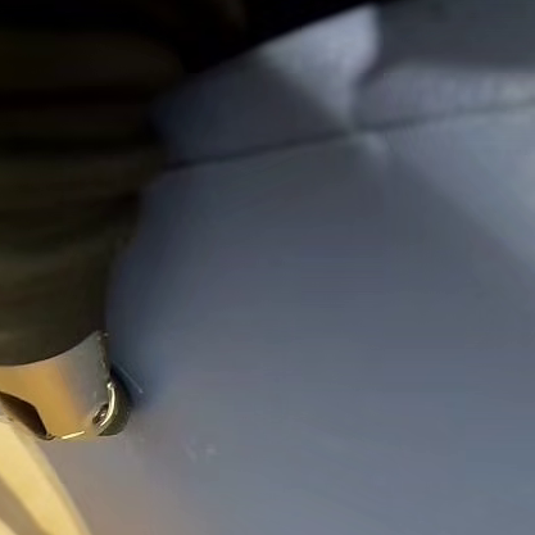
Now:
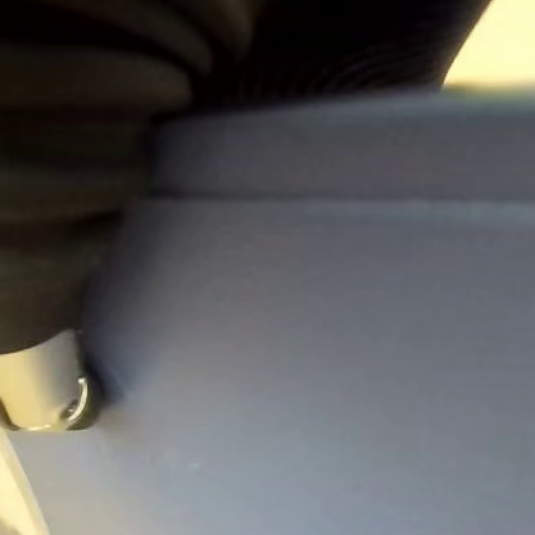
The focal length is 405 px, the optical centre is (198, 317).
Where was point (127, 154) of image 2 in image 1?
on the gripper
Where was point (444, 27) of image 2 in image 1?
out of view
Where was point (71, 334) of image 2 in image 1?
on the gripper
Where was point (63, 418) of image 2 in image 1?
on the gripper
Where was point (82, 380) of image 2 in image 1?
on the gripper
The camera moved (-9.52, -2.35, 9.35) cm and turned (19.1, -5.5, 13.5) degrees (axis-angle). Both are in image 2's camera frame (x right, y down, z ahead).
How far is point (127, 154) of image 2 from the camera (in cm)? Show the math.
In image 1: it moves with the camera, so can't triangulate
Depth by eye ~ 6.3 cm
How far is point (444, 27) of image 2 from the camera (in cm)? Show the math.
In image 1: out of view, so can't triangulate
Depth by eye ~ 9.1 cm
